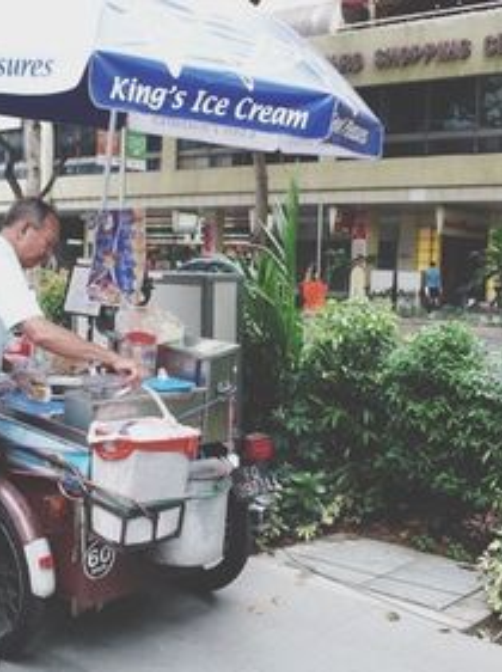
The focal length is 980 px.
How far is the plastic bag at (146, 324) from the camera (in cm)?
469.1
